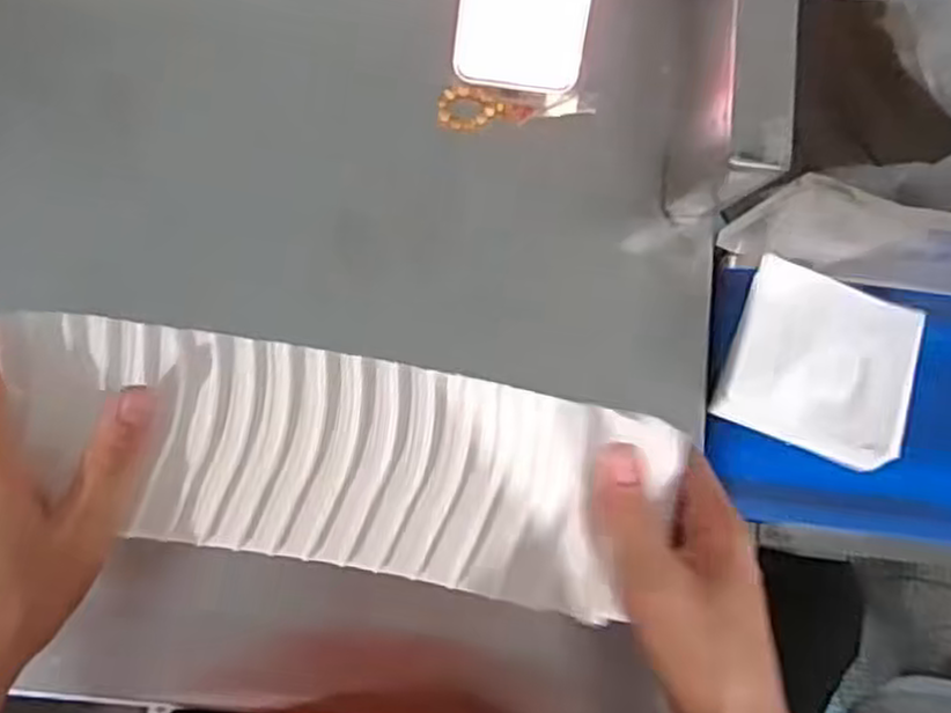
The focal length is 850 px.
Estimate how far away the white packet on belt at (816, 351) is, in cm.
47.5
